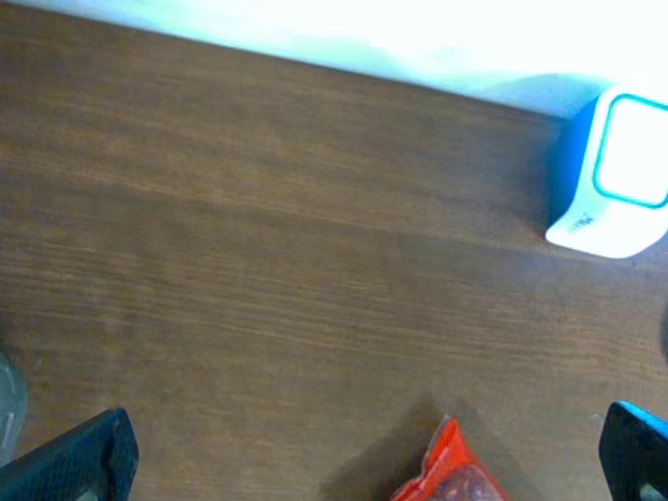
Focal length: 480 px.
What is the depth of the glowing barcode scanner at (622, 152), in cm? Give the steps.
Real size ≈ 13.5 cm
Endpoints: (596, 253), (638, 96)
Size in pixels = √((638 − 596)² + (253 − 96)²) = 163 px
Depth = focal length × real size / size in pixels = 480 × 13.5 / 163 = 39.8 cm
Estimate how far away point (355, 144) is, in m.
0.42
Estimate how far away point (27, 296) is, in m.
0.34
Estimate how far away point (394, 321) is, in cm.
38.8
